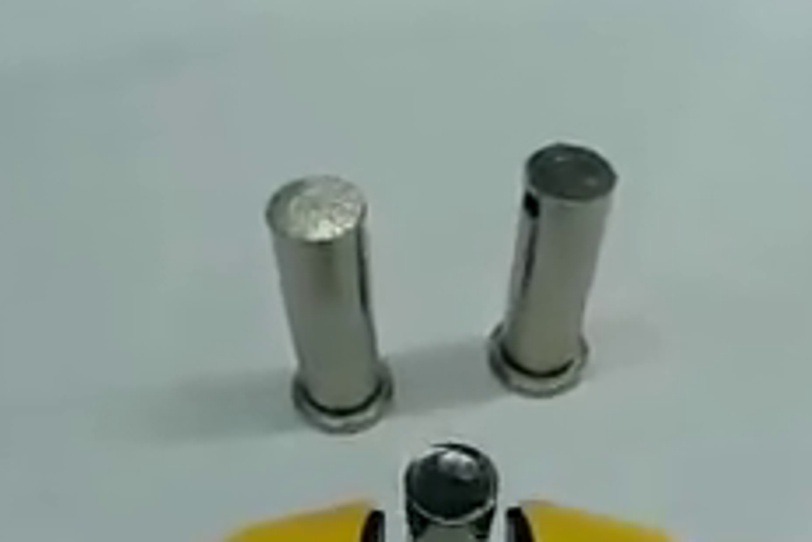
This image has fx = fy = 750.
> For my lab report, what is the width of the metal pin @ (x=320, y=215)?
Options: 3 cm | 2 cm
2 cm
